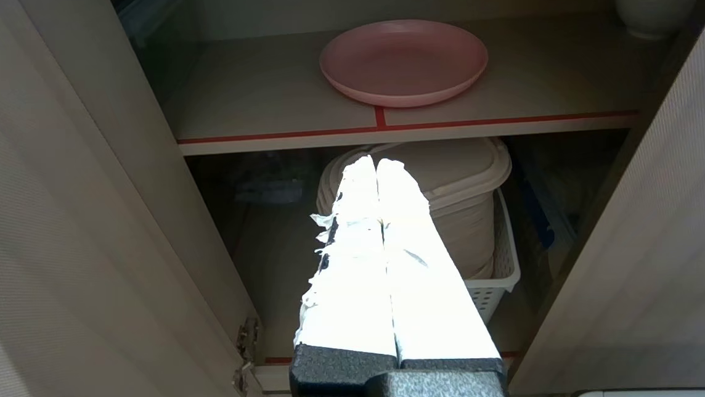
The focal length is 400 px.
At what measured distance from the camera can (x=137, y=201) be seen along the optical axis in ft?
1.118

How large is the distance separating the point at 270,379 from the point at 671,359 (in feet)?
1.905

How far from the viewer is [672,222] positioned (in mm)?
348

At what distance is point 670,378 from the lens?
1.960ft

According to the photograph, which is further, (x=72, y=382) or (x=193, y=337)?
(x=193, y=337)

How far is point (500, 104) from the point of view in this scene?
0.433 m

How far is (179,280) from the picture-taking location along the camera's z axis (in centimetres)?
40.6

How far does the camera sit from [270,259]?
834 millimetres

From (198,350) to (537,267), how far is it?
0.501 m

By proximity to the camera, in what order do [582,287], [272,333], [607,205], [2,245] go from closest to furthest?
[2,245], [607,205], [582,287], [272,333]

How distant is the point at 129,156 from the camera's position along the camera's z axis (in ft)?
1.088

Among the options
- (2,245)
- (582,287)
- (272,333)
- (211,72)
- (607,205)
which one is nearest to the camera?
(2,245)

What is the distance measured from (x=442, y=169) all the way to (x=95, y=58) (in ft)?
1.222

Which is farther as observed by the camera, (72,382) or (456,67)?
(456,67)

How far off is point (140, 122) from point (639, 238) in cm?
46.0

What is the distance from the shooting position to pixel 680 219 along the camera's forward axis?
0.346 metres

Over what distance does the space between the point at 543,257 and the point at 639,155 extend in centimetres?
34.6

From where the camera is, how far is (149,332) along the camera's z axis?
0.352 m

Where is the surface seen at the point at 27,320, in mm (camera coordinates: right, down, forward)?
(-192, 72, 229)

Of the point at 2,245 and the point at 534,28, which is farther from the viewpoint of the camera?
the point at 534,28

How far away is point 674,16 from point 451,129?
323mm

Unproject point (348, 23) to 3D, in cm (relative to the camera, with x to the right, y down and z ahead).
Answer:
(-0.6, -26.6, 60.6)

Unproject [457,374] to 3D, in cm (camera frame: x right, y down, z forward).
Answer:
(1.7, 2.9, 6.5)
